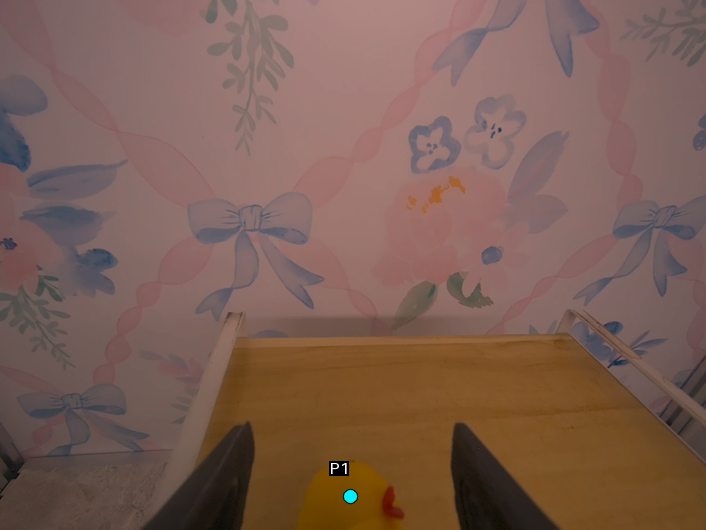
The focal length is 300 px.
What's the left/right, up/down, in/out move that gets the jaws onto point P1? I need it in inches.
left: 0.0, down: 1.2 and back: 0.0
